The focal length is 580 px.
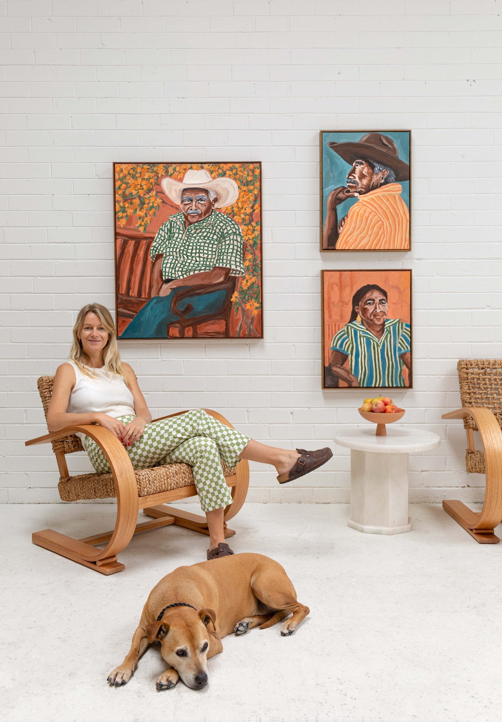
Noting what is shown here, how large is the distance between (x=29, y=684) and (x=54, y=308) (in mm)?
2279

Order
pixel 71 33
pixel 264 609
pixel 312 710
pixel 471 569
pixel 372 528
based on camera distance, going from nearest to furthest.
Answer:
pixel 312 710 → pixel 264 609 → pixel 471 569 → pixel 372 528 → pixel 71 33

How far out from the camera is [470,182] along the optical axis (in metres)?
3.44

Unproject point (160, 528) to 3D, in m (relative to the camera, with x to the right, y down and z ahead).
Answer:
(-0.48, 0.88, 3.04)

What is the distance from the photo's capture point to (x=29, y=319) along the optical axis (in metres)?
3.47

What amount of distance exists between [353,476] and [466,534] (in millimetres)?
612

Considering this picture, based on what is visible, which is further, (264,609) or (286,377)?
(286,377)

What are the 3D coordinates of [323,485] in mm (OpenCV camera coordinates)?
(440, 753, 3518)

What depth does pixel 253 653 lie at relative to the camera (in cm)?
178

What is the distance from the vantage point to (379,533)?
9.46 ft

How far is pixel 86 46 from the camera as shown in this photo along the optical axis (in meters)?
3.42

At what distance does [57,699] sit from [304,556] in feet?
4.23

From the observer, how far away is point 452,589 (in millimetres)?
2236

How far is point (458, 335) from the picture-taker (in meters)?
3.47

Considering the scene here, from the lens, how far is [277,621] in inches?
77.9

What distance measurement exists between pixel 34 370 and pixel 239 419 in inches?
49.8

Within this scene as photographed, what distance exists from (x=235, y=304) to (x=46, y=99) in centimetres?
165

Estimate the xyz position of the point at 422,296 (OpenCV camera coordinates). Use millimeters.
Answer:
(1023, -387, 3465)

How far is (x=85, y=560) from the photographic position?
2520 mm

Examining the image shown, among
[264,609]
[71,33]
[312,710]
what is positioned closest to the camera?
[312,710]

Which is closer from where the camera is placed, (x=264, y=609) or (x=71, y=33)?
(x=264, y=609)

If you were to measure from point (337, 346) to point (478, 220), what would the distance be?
113cm

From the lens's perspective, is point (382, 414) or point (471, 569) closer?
point (471, 569)
